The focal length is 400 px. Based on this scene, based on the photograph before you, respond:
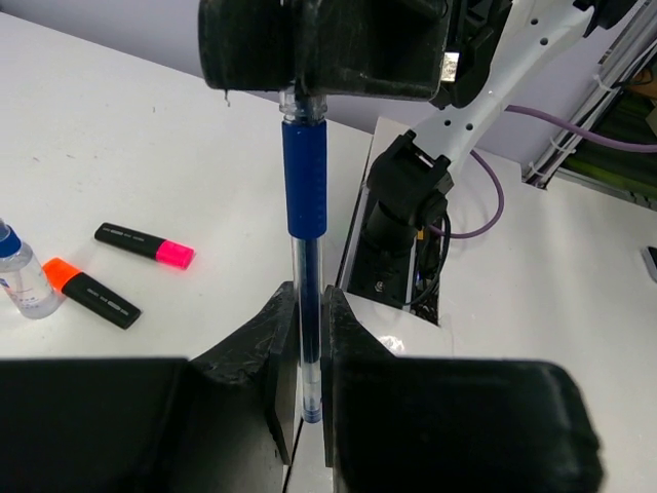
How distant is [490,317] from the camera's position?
49.9 cm

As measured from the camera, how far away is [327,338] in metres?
0.094

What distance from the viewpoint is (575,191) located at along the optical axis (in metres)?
0.732

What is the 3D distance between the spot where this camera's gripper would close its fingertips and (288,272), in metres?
0.326

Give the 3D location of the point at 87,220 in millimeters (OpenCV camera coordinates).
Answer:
(-274, -34, 455)

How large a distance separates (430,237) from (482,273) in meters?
0.085

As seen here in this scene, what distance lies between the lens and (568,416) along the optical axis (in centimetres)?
3.3

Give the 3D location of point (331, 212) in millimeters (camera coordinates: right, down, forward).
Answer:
(3, -52, 551)

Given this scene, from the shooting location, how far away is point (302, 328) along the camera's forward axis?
0.393 feet

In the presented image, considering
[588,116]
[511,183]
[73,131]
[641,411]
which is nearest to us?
[641,411]

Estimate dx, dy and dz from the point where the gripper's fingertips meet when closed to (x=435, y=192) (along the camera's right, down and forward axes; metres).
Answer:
(0.118, -0.076, 0.269)

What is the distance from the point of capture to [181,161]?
1.792 feet

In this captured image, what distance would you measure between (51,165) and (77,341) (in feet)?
0.818

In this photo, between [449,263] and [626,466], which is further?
[449,263]

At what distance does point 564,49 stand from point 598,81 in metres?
0.265

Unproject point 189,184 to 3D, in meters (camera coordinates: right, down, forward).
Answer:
(-0.181, -0.086, 0.524)

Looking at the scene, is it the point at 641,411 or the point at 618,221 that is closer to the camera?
the point at 641,411

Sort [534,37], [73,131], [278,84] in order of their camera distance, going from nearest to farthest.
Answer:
[278,84] → [534,37] → [73,131]

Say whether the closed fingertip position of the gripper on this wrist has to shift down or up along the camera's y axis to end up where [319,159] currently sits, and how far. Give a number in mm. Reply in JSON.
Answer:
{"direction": "up", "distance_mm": 38}

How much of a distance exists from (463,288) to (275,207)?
0.872ft

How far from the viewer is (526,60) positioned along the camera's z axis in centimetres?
38.1

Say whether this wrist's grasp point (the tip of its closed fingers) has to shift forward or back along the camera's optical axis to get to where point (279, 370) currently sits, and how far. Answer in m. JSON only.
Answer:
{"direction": "back", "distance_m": 0.077}

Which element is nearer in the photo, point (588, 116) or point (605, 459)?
point (605, 459)

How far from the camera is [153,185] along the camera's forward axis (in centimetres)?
50.9

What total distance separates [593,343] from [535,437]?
0.588m

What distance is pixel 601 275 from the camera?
1.964 feet

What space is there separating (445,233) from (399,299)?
0.395ft
